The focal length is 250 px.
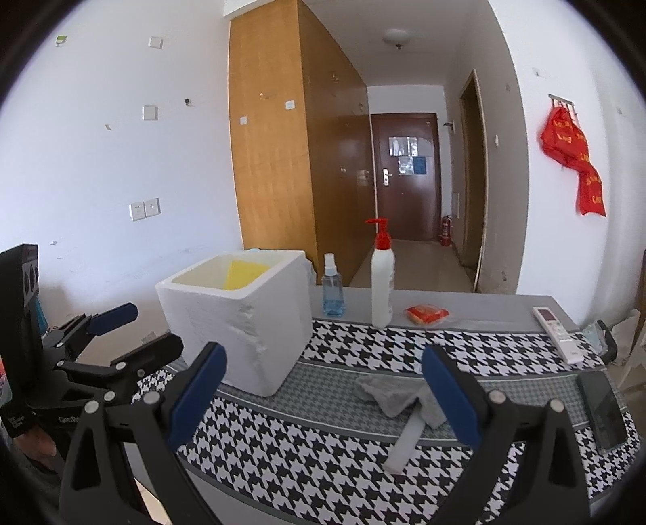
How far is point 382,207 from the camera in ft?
12.24

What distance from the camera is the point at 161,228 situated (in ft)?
3.58

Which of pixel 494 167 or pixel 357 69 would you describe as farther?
pixel 357 69

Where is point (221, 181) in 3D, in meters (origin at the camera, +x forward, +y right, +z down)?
(1.483, -0.682, -0.624)

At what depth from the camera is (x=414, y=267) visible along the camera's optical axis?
268.3 cm

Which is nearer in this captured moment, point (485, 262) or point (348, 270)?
point (485, 262)

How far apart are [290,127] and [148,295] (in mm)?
1261

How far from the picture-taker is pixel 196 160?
1.24 meters

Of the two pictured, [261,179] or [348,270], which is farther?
[348,270]

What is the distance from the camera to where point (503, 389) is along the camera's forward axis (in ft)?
0.85

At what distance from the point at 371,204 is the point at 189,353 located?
340.8 centimetres

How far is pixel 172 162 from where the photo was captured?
1080 millimetres

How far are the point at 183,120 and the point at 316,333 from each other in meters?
1.43

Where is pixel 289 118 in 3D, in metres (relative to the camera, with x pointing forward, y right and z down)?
(1.305, -0.211, -0.971)

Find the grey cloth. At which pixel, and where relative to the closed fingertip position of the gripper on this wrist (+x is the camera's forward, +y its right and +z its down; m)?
[394, 398], offset (0.148, 0.089, 0.120)

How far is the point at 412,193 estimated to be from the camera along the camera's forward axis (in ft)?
11.47

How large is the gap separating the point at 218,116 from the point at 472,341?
5.908 feet

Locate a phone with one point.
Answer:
[604,410]

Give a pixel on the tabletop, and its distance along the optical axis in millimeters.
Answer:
(464, 343), 370 millimeters

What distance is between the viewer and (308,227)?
1553 millimetres
